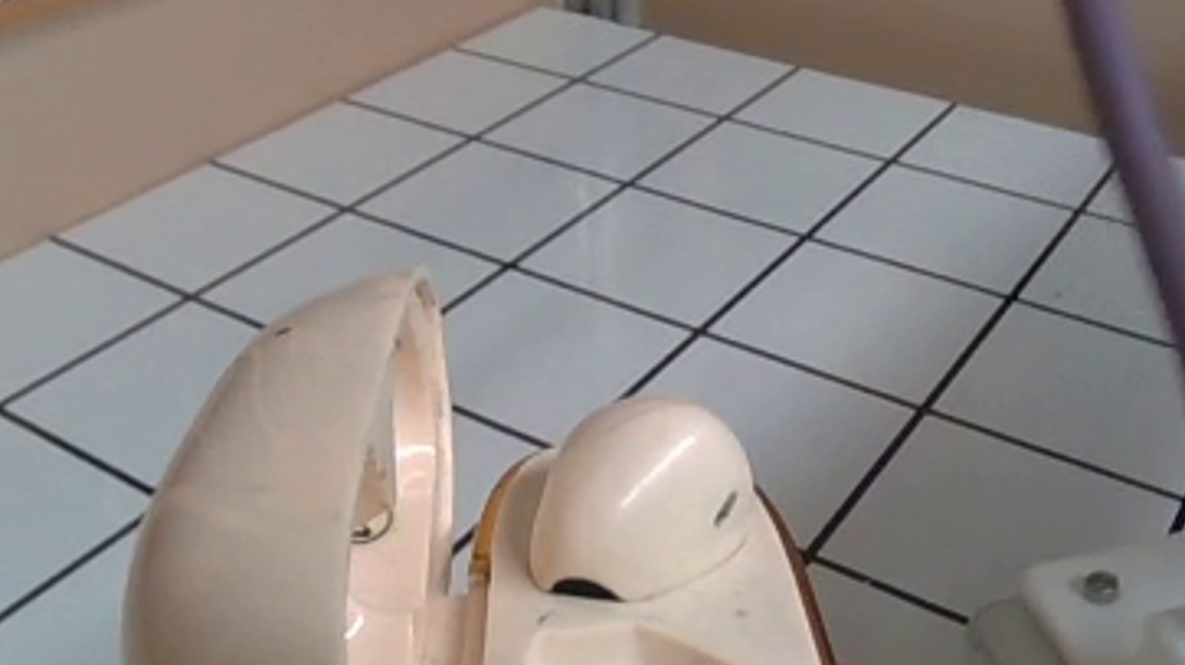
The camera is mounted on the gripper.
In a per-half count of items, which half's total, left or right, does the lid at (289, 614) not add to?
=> Right.
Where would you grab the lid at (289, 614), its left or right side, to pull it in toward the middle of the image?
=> Right.
